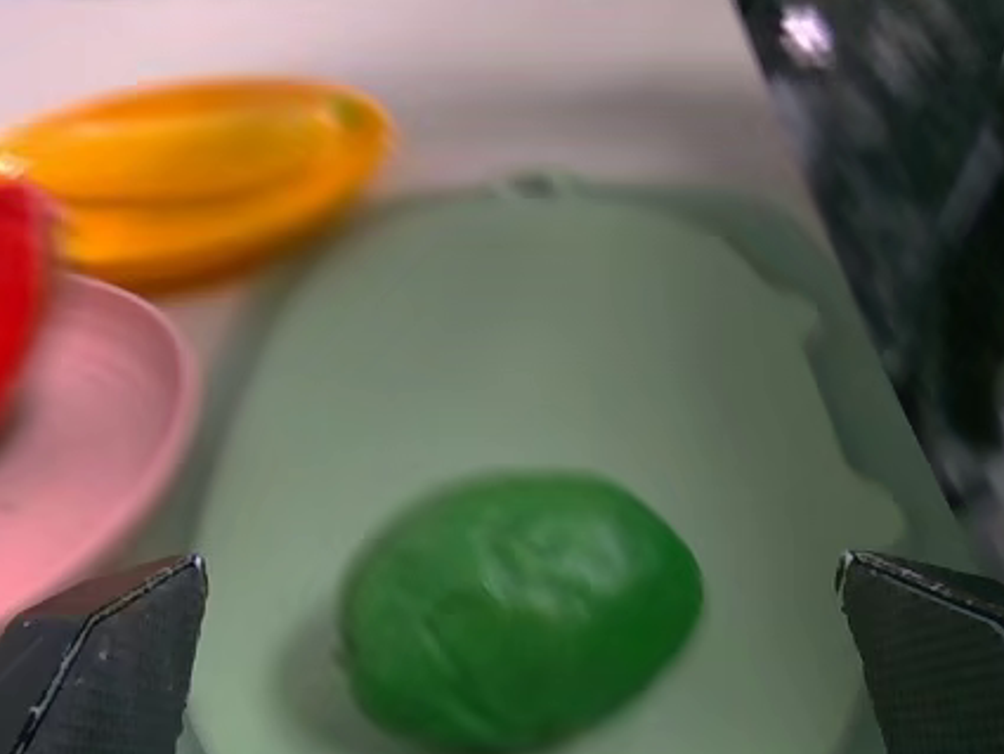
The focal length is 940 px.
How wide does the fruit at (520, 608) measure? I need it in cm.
6.7 cm
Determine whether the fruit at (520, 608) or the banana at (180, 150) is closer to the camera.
the fruit
